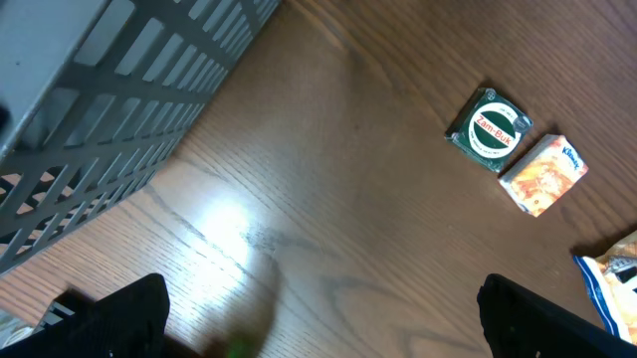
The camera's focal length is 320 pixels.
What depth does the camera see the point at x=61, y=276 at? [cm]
35.4 centimeters

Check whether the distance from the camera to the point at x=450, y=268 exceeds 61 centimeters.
No

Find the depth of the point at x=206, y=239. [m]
0.355 meters

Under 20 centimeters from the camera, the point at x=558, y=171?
No

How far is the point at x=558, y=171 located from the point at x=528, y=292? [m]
0.319 meters

